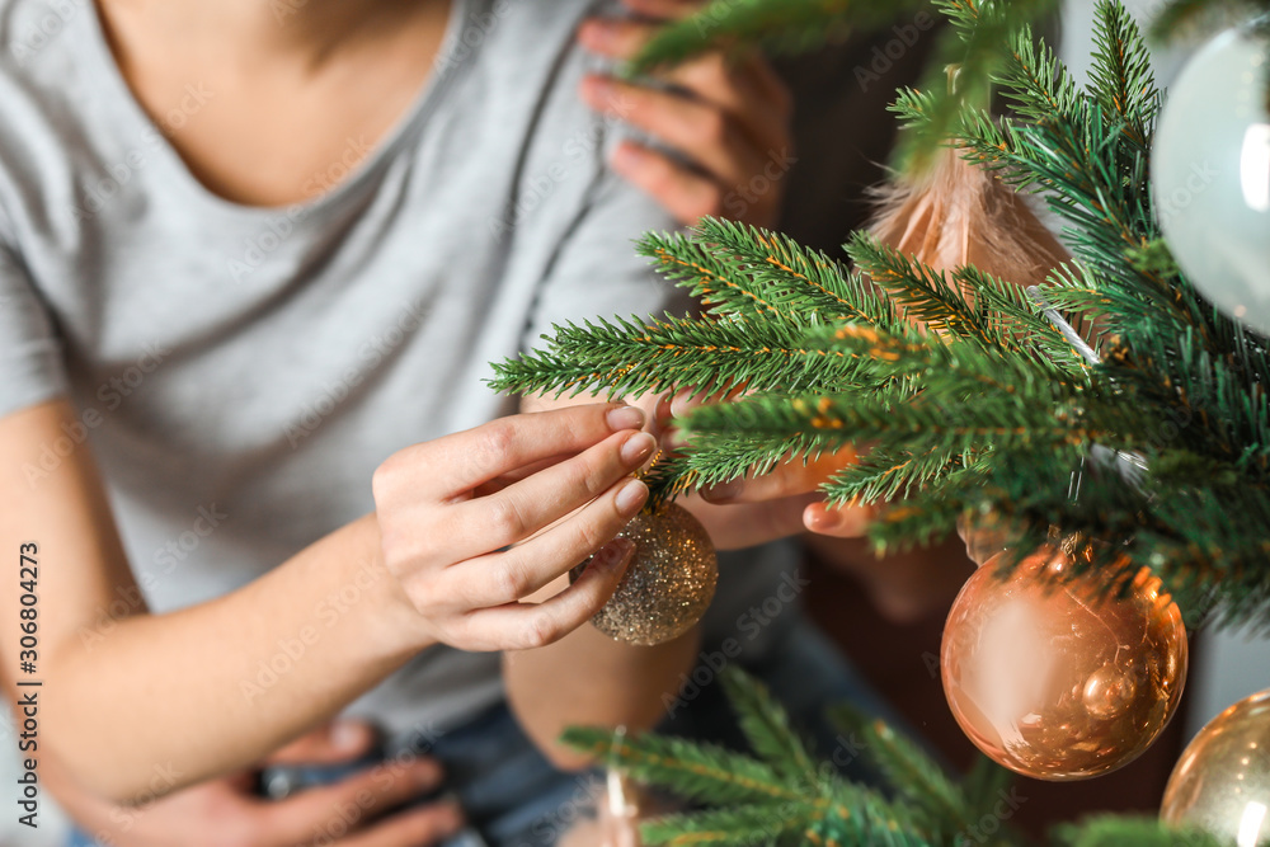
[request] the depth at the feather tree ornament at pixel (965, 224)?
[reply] 46.5cm
